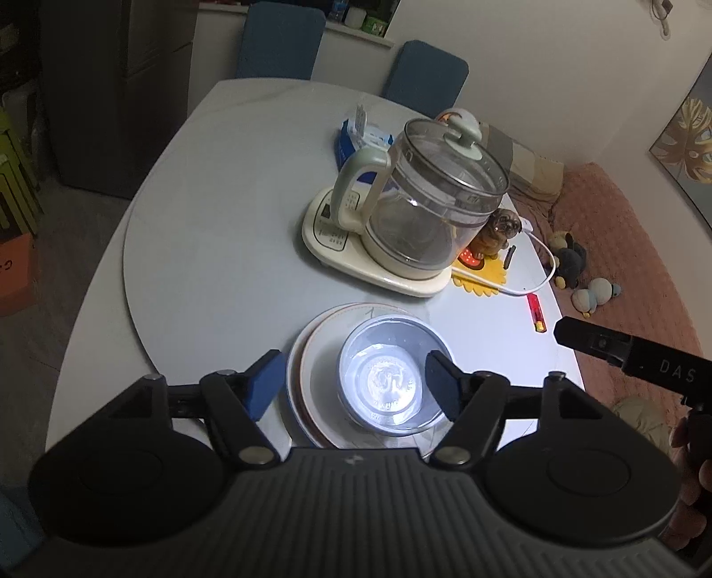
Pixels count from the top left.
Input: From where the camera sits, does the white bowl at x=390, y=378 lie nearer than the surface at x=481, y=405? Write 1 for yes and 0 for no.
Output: 0
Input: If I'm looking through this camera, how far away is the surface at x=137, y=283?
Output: The surface at x=137, y=283 has a depth from the camera of 14.1 inches.
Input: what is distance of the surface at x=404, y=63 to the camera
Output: The depth at the surface at x=404, y=63 is 51.8 inches.
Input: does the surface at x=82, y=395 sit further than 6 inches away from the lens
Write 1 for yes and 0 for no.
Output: 1
